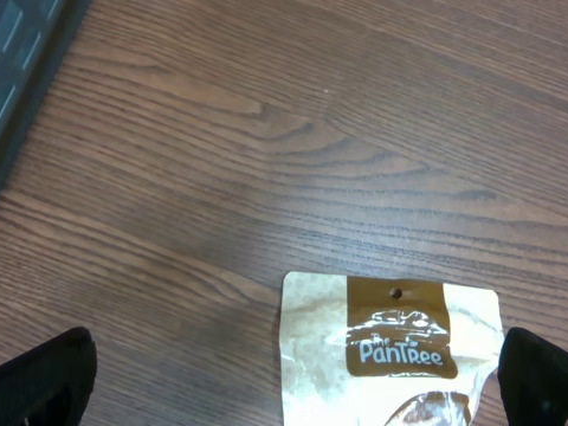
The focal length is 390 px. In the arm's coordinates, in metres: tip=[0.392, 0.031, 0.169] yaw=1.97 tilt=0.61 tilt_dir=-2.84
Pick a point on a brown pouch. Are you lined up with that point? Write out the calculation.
Brown pouch: pixel (391, 343)
Spot straight below the gripper: (270, 298)
Gap right in the picture: about 0.077 m
Gap up in the picture: about -0.026 m
Picture right, in the arm's axes = (cos(yaw), sin(yaw)) = (cos(1.97), sin(1.97)) = (-0.389, 0.921)
Picture up, in the arm's axes = (-sin(yaw), cos(yaw)) = (-0.921, -0.389)
Move = gap right * picture right + gap up * picture up = 0.077 * (-0.389, 0.921) + (-0.026) * (-0.921, -0.389) = (-0.006, 0.081) m
New position = tip + move = (0.392, 0.031) + (-0.006, 0.081) = (0.386, 0.112) m
Length of the move = sqrt((-0.006)^2 + 0.081^2) = 0.081 m
Lined up (within 0.02 m)? 0.081 >= 0.02, so no
